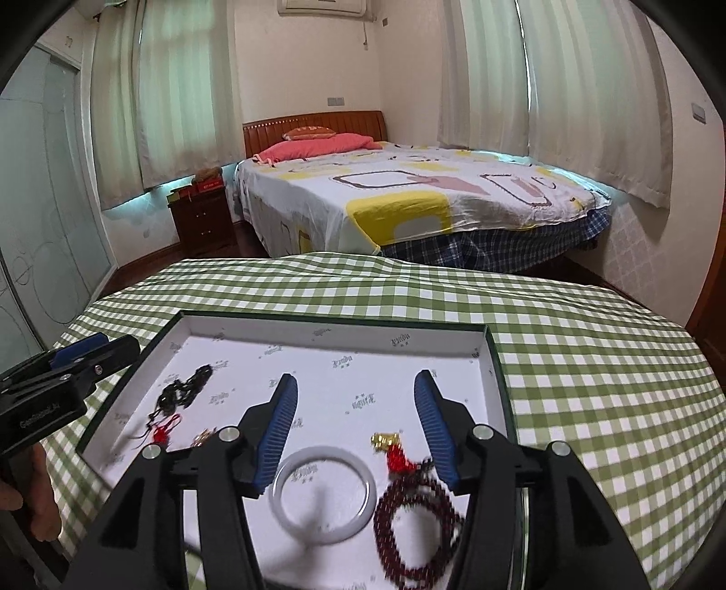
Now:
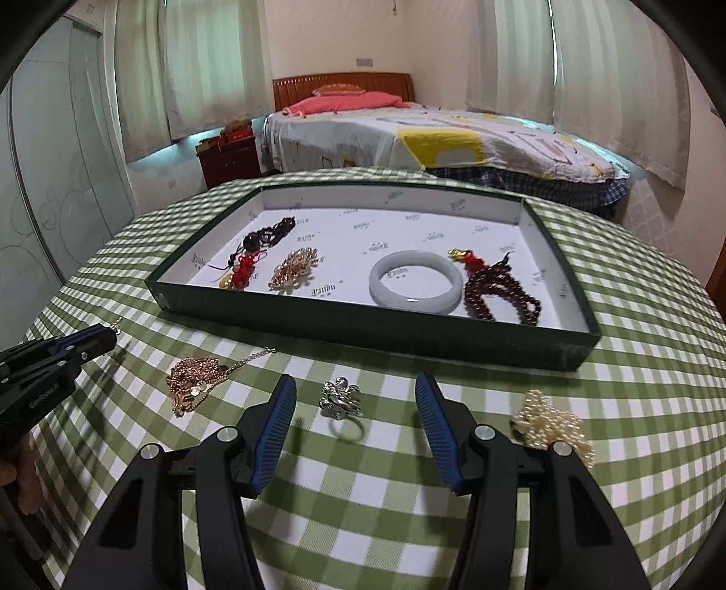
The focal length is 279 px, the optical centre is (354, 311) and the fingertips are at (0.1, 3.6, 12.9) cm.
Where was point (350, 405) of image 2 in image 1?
out of view
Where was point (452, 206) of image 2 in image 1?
[392, 343]
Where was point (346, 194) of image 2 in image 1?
[267, 329]
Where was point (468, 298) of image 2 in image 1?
[376, 525]
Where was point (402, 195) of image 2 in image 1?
[330, 332]
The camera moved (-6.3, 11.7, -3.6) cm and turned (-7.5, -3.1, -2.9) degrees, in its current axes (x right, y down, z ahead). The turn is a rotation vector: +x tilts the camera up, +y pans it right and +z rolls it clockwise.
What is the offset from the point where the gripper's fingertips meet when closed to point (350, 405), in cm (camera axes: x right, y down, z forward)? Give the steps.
In image 1: out of view, so can't triangulate
Estimated depth ≈ 13.4 cm
Right of the camera ≈ -0.2 cm
Down from the camera ≈ 4.7 cm
Offset = (right, down, depth) - fingertips = (-0.2, 4.7, 13.4) - (0.1, 3.6, 12.9) = (-0.3, 1.1, 0.5) cm
Is that point where the fingertips would close? maybe
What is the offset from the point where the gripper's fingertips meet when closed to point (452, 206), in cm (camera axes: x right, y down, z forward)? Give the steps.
In image 1: (392, 343)
Lens distortion: too large to triangulate
Estimated depth ≈ 28.6 cm
Right of the camera ≈ 11.1 cm
Down from the camera ≈ -11.9 cm
Offset = (right, down, depth) - fingertips = (11.1, -11.9, 28.6) - (0.1, 3.6, 12.9) = (11.0, -15.5, 15.7) cm
Is that point where the fingertips would close? no
